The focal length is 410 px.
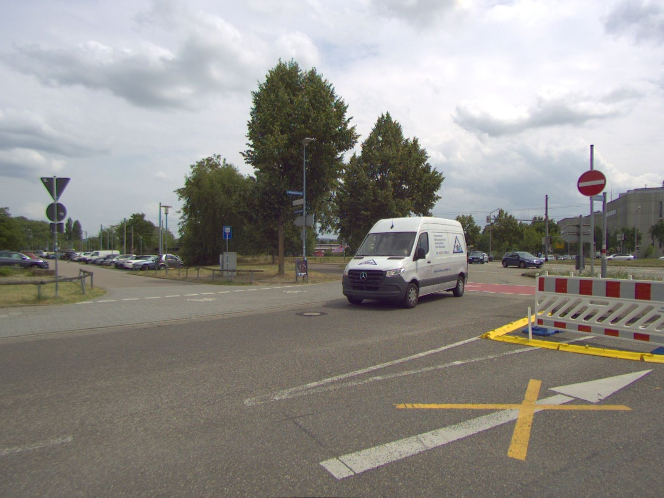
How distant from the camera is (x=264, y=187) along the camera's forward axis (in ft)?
74.6

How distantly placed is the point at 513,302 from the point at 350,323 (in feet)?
18.8

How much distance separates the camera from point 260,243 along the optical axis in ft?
133

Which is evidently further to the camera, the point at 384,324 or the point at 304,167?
the point at 304,167

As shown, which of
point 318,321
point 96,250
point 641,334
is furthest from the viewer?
point 96,250

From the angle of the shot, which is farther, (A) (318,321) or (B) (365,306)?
(B) (365,306)

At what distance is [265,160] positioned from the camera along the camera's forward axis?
820 inches

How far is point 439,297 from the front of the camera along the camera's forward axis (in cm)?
1299

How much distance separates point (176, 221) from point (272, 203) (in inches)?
1435

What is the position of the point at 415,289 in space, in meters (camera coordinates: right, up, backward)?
(2.33, -1.09, -11.52)

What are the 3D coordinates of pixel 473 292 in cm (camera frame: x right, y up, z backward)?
(497, -147, -1455)

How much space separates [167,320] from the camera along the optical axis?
8.76 m

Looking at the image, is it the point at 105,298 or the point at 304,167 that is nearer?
the point at 105,298

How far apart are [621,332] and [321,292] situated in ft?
30.6

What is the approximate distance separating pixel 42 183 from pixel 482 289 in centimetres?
1546

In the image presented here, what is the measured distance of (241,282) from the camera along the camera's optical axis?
19.0 meters

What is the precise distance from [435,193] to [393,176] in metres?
3.29

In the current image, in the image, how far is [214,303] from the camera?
37.1ft

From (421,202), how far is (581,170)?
21699mm

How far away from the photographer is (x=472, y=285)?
1762cm

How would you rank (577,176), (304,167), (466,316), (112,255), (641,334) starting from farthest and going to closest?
(112,255) → (304,167) → (577,176) → (466,316) → (641,334)

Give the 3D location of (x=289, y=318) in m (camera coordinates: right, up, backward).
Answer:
(-0.93, -1.47, -8.94)

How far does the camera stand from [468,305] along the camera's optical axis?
10982mm
